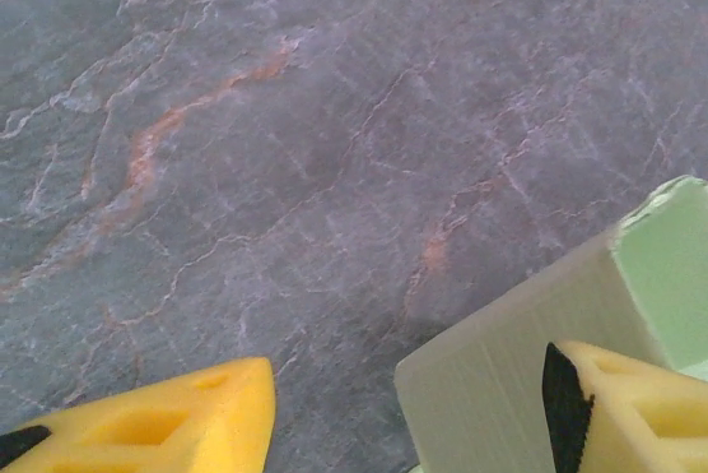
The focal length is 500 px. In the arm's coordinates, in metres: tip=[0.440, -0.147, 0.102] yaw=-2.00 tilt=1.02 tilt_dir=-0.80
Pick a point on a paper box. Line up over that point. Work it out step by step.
Paper box: at (706, 273)
Going straight down, the gripper lands at: (277, 394)
Gap right in the picture ~ 0.060 m
Gap up in the picture ~ 0.020 m
Picture right, in the arm's axes = (cos(yaw), sin(yaw)) = (cos(-2.00), sin(-2.00)) = (-0.416, -0.909)
Picture up, in the arm's axes = (-sin(yaw), cos(yaw)) = (0.909, -0.416)
Move = gap right * picture right + gap up * picture up = 0.060 * (-0.416, -0.909) + 0.020 * (0.909, -0.416) = (-0.007, -0.063) m
Goal = tip + move = (0.440, -0.147) + (-0.007, -0.063) = (0.433, -0.210) m
Length of the move = sqrt((-0.007)**2 + (-0.063)**2) = 0.063 m
Already lined up (within 0.02 m)? 0.063 >= 0.02, so no
